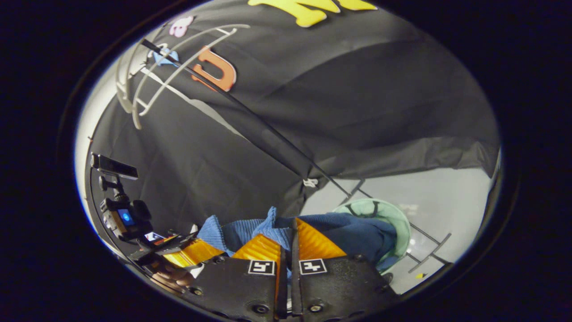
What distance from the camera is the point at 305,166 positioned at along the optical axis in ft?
3.201

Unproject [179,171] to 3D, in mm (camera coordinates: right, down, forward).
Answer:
(-718, 49, 755)

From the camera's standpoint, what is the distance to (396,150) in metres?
0.611

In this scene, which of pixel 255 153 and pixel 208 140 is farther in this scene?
pixel 255 153

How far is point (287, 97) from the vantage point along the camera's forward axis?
55.5 cm

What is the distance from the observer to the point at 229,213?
105.4 centimetres

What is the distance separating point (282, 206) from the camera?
1063 mm

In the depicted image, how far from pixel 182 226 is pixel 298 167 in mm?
1014

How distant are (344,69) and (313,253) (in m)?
0.540

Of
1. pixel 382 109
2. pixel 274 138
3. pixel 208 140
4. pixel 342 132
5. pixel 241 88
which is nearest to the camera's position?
pixel 382 109

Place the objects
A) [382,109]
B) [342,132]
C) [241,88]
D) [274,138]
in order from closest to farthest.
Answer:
[382,109], [241,88], [342,132], [274,138]

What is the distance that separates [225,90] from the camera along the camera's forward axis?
0.579 m

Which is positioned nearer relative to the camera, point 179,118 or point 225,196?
point 179,118

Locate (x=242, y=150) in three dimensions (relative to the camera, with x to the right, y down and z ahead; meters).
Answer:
(-0.274, -0.095, 0.854)

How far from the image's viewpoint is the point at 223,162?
838 millimetres

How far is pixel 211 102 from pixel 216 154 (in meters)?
0.362

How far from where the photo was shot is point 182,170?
0.760 metres

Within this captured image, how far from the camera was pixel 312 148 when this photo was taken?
85.3 centimetres

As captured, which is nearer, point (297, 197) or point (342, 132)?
point (342, 132)

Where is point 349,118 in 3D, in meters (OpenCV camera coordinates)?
(0.272, -0.229, 0.555)

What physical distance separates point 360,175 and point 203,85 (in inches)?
41.68

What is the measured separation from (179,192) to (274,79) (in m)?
1.073

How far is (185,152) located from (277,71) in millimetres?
718
